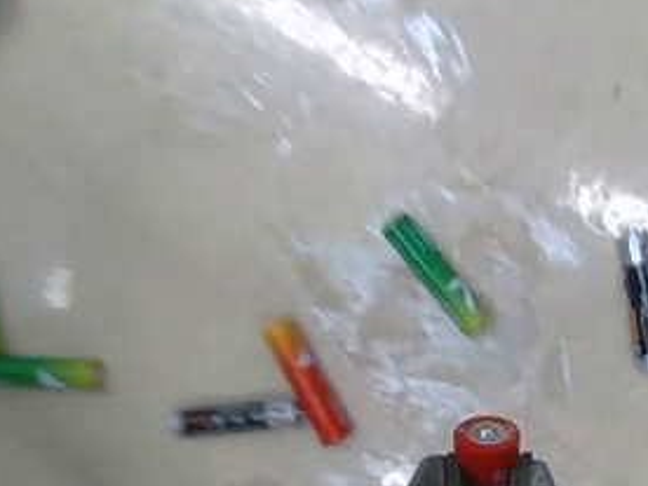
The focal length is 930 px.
- How far away does pixel (240, 482) sit from the point where this was shot?
- about 307 millimeters
- In three-dimensional space, how far apart are pixel (240, 482) and pixel (571, 252)?
- about 132 millimeters
- Q: distance between pixel (510, 99) and pixel (78, 250)?
- about 149 millimeters
- What distance separates pixel (163, 405) from pixel (118, 313)?
- about 33 millimeters
